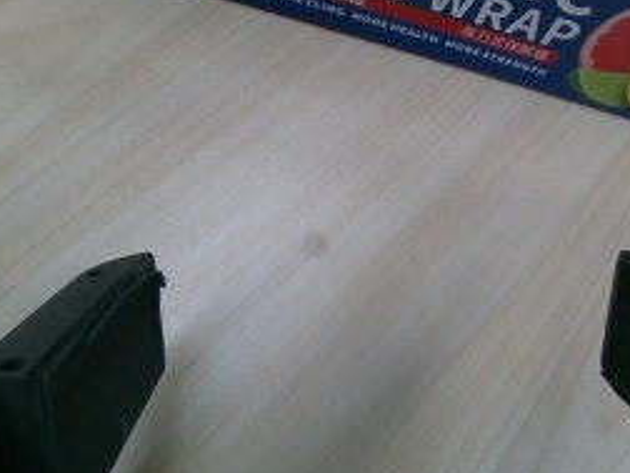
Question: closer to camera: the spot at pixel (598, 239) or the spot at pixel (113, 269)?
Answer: spot at pixel (113, 269)

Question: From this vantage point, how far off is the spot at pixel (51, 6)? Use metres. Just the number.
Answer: 0.150

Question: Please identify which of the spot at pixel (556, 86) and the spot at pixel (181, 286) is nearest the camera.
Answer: spot at pixel (181, 286)

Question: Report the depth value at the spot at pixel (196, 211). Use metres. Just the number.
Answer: 0.133

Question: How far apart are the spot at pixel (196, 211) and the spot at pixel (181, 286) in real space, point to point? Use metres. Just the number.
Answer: 0.019

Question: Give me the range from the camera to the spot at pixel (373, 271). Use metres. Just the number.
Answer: 0.133

